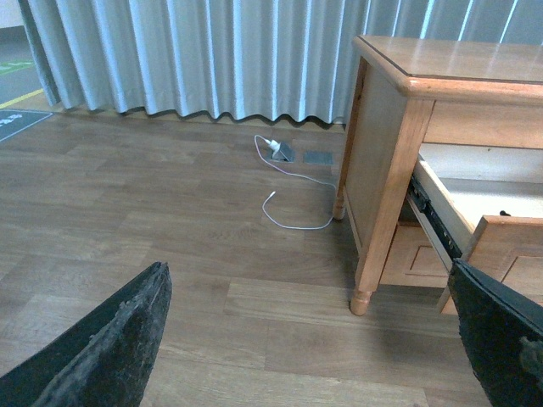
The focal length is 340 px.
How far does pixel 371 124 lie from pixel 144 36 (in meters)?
1.272

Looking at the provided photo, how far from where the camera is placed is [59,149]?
4.435 ft

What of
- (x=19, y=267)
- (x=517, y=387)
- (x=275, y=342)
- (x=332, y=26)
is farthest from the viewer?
(x=332, y=26)

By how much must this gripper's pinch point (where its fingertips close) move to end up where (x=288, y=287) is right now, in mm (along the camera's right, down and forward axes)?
(30, 169, 708)

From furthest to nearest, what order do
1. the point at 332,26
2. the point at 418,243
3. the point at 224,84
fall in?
the point at 224,84 > the point at 332,26 > the point at 418,243

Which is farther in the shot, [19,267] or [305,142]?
[305,142]

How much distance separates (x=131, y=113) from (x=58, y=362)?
186.9cm

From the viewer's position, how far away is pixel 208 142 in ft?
4.816

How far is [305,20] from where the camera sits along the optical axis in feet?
4.560

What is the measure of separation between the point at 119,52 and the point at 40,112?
53.3 centimetres

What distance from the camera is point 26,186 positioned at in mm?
1120

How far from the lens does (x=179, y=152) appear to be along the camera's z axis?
137.8 cm

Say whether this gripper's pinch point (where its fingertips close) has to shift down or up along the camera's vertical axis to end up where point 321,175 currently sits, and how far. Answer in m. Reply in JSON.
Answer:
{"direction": "up", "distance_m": 0.141}

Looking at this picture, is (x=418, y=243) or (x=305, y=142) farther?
(x=305, y=142)

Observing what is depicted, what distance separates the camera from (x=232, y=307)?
75.4 cm

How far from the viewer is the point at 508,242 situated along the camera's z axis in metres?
0.342

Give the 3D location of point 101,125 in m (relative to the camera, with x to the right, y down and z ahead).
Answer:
(-0.794, -0.388, 1.574)

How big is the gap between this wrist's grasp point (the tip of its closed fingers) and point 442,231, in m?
0.389

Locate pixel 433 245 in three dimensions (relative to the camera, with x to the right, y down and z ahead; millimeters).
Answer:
(220, 50, 458)

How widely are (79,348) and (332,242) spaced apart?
91.4 cm

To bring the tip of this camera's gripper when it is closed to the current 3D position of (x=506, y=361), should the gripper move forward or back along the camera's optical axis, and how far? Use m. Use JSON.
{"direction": "back", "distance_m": 0.026}

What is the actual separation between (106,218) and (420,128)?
889 mm

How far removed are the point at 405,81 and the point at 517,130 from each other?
7.14 inches

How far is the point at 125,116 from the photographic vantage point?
1.678 metres

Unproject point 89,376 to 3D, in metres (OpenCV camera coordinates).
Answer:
(-0.034, 0.031, 0.063)

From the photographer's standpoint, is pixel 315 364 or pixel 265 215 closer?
pixel 315 364

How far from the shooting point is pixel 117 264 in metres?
0.854
